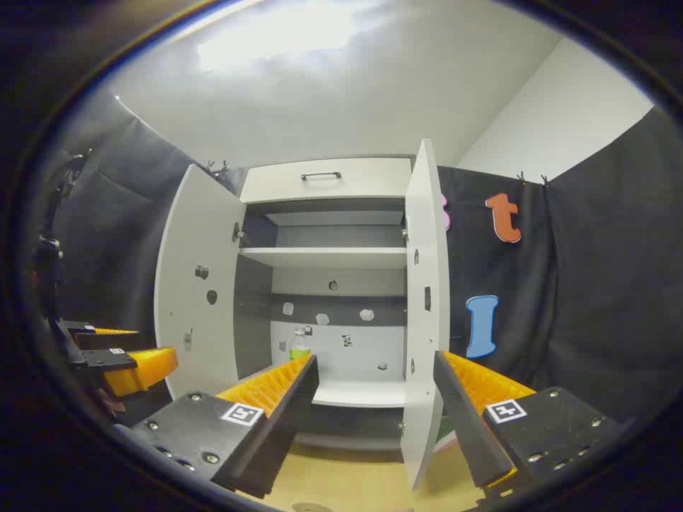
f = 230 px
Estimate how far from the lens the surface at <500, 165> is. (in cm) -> 132.1 centimeters
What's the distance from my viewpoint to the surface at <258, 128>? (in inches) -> 71.1 inches
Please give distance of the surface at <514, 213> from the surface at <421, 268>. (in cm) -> 87.8 centimeters
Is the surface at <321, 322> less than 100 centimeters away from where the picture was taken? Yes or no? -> Yes
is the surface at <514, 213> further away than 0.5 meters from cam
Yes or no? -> Yes
